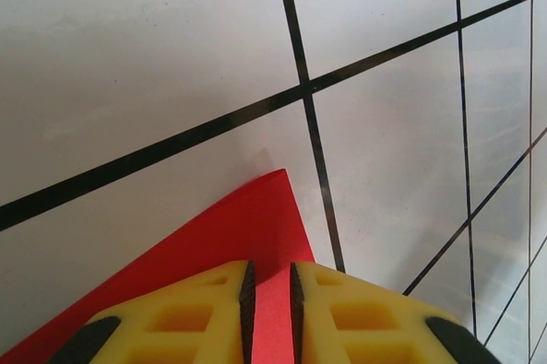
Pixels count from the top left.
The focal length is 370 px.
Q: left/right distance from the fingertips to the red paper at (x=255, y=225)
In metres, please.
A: left by 0.004 m
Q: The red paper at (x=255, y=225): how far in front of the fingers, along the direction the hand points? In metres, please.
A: about 0.006 m
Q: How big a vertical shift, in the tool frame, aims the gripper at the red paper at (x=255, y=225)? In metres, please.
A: up by 0.012 m
